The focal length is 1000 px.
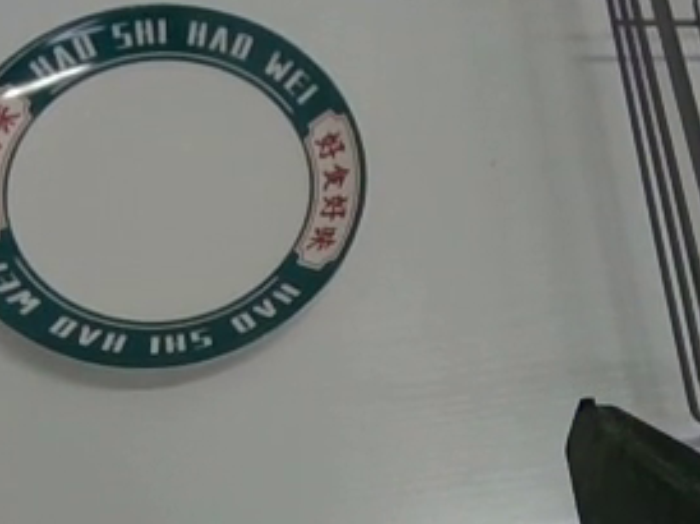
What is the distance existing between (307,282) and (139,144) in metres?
0.104

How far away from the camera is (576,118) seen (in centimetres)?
47.0

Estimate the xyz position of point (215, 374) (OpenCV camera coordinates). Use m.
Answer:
(-0.055, 0.046, 0.403)

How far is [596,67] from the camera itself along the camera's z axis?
48.4 centimetres

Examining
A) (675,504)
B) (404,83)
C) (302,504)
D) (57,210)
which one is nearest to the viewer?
(675,504)

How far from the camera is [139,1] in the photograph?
1.596ft

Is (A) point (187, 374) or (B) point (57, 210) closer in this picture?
(A) point (187, 374)

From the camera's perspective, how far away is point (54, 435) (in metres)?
0.388

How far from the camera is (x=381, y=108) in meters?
0.466

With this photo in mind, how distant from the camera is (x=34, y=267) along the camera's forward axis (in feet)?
1.364

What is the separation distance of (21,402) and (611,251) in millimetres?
256

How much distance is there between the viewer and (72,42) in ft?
1.510

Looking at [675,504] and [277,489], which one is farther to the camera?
[277,489]

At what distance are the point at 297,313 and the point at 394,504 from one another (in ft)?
0.278

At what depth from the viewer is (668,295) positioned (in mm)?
431

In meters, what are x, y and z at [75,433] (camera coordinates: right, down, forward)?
(-0.108, 0.068, 0.389)

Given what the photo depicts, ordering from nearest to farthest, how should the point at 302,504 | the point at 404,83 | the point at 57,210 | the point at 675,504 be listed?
the point at 675,504
the point at 302,504
the point at 57,210
the point at 404,83

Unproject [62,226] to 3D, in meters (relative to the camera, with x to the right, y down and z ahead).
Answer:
(-0.123, -0.015, 0.426)

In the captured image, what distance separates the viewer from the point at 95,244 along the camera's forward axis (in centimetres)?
42.4

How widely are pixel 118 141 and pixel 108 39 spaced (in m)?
0.053

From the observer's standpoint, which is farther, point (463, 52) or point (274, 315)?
point (463, 52)

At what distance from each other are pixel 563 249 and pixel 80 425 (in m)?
0.217

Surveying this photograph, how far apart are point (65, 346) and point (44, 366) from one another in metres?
0.017
